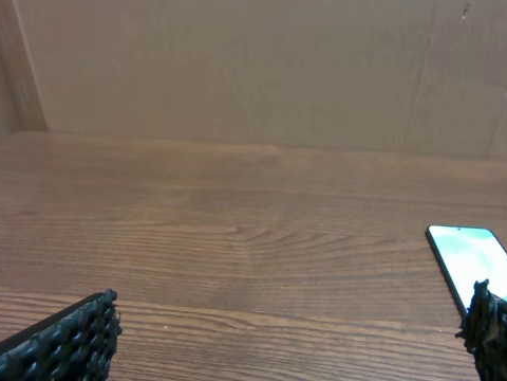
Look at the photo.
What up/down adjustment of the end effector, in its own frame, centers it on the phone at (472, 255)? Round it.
down: 0.15 meters
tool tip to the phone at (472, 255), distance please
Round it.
0.34 meters
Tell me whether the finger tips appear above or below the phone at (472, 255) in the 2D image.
below
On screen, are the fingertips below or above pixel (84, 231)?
below
